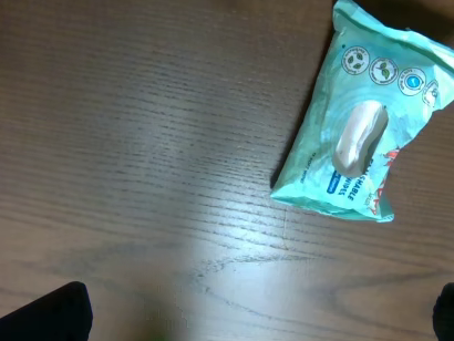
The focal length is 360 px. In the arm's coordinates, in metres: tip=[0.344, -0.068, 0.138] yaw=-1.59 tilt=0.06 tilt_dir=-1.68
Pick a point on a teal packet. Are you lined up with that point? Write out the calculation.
Teal packet: pixel (393, 75)
Where the gripper would land: (246, 124)
Offset right in the image: about 0.073 m
Offset up in the image: about 0.038 m
Image right, in the arm's axes = (cos(yaw), sin(yaw)) = (cos(-1.59), sin(-1.59)) = (-0.019, -1.000)
Image up, in the arm's axes = (-sin(yaw), cos(yaw)) = (1.000, -0.019)
Move = offset right * image right + offset up * image up = 0.073 * (-0.019, -1.000) + 0.038 * (1.000, -0.019) = (0.037, -0.074) m
Target = tip + move = (0.344, -0.068) + (0.037, -0.074) = (0.381, -0.142) m
Distance to move = sqrt(0.037^2 + (-0.074)^2) = 0.083 m
Lined up (within 0.02 m)? 0.083 >= 0.02, so no
